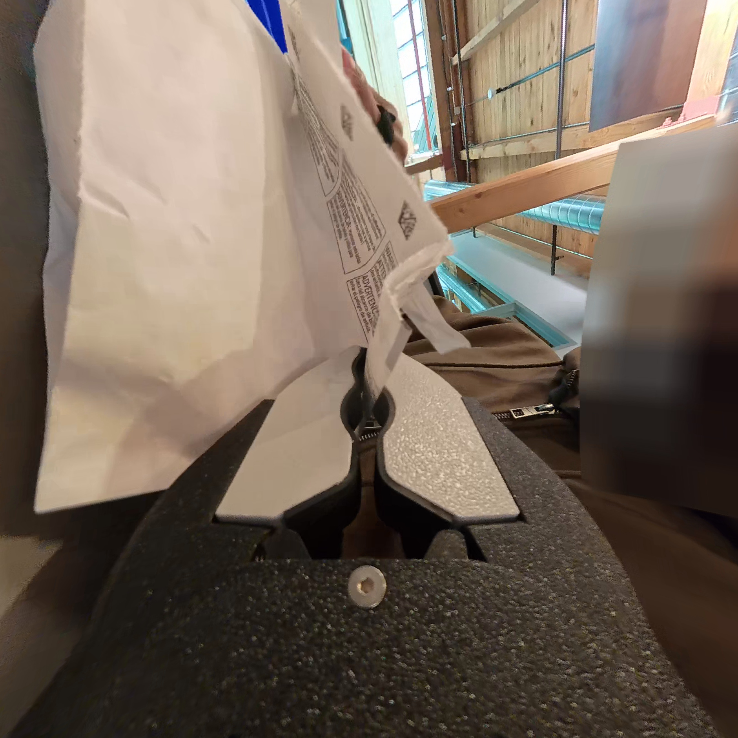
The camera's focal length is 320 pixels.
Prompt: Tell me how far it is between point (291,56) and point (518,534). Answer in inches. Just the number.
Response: 6.7

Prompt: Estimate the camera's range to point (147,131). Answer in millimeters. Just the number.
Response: 80

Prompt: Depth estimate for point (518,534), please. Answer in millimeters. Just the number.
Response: 60

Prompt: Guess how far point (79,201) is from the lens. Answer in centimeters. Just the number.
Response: 6.6

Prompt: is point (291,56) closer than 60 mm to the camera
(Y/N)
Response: N

